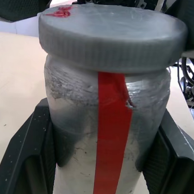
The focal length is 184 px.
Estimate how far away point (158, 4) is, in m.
0.127
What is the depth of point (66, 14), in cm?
6.4
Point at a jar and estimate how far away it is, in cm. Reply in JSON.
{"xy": [106, 116], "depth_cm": 5.7}
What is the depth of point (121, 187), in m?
0.074
